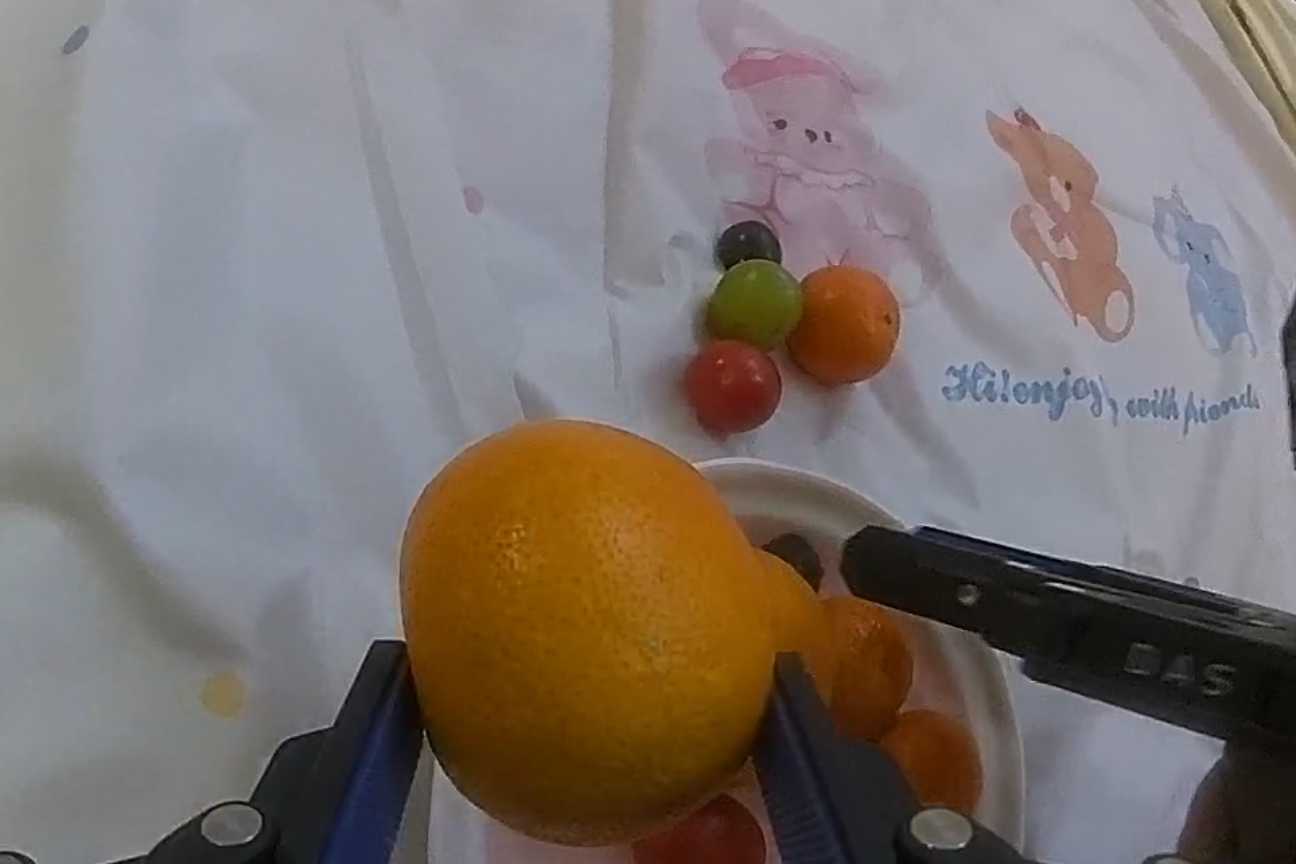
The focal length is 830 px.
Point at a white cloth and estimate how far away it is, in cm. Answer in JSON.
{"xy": [358, 47], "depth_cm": 24.2}
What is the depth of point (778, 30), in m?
0.34
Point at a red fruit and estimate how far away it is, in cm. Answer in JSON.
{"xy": [731, 381], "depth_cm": 25.4}
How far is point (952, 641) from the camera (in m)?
0.25
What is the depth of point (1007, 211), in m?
0.36
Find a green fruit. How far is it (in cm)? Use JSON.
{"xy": [754, 308], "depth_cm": 26.6}
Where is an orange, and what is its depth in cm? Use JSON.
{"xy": [582, 594], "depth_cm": 9.6}
